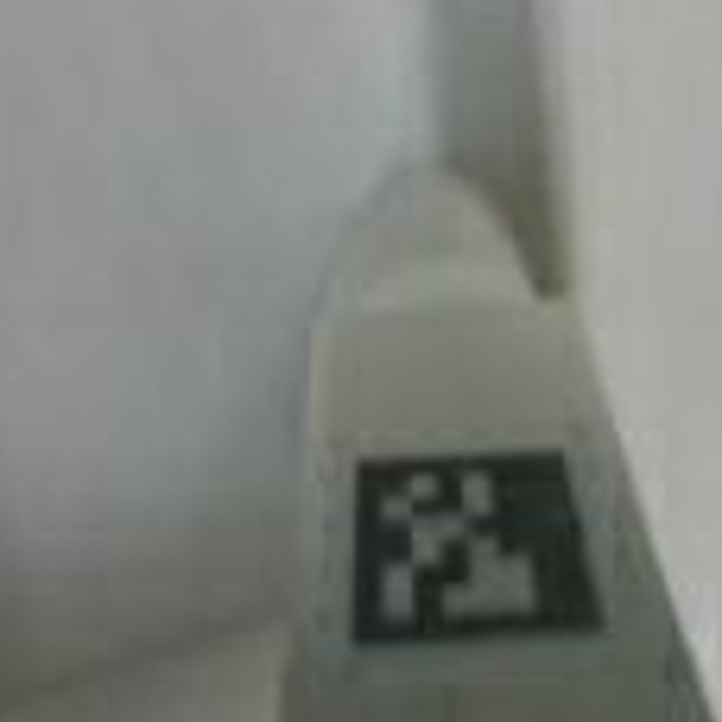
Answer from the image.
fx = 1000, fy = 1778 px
So how far away from us is pixel (66,585) in this picture?
(A) 4.2 inches
(B) 6.3 inches
Answer: B
What's the camera depth reading for pixel (269,440)?
(A) 6.2 inches
(B) 8.8 inches
(C) 3.0 inches
(D) 4.3 inches
Answer: A
Tell me the distance from the viewpoint to pixel (376,98).
(A) 45.0 inches
(B) 11.5 inches
(C) 5.8 inches
(D) 22.7 inches
Answer: C
If I'm looking through this camera, how far away is pixel (9,281)?
(A) 10.3 inches
(B) 6.0 inches
(C) 17.5 inches
Answer: B
Tell me the distance between the camera and pixel (218,516).
(A) 9.8 inches
(B) 15.5 inches
(C) 24.4 inches
(D) 6.2 inches
Answer: D
Give the depth of pixel (300,193) relative to the camera.
(A) 3.5 inches
(B) 5.9 inches
(C) 10.0 inches
(D) 2.0 inches
Answer: B
